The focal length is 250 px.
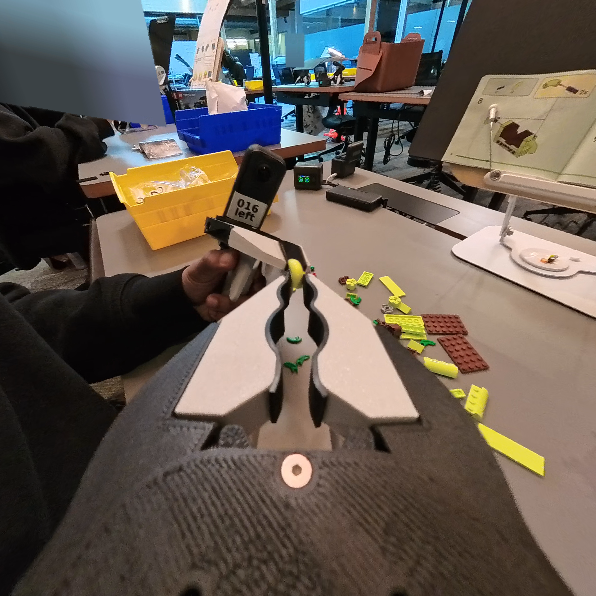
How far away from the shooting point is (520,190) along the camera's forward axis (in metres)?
0.319

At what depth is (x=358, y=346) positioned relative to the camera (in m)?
0.085

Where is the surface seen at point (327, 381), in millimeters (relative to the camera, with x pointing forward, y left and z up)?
(73, -8, -24)

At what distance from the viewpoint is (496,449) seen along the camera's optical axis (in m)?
0.218

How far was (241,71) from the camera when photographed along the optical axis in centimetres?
400.4

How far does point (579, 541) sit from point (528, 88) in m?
0.452

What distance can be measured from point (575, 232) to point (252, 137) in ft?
7.304

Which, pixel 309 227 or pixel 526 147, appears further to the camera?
pixel 309 227

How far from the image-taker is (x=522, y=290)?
368mm

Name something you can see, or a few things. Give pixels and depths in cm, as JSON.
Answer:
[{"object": "yellow bin", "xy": [174, 206], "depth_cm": 45.6}, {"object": "open instruction booklet", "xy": [522, 129], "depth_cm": 30.9}]

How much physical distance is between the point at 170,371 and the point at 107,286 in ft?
0.898

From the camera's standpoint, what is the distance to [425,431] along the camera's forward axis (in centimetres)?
6.1

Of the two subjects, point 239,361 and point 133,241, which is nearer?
point 239,361

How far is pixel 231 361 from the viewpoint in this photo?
0.259 ft

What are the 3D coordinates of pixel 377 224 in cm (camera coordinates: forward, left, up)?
(53.8, -17.1, 15.9)

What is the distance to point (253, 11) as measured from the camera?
15.921 ft

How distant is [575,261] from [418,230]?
23.9cm

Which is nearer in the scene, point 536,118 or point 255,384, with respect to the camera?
point 255,384
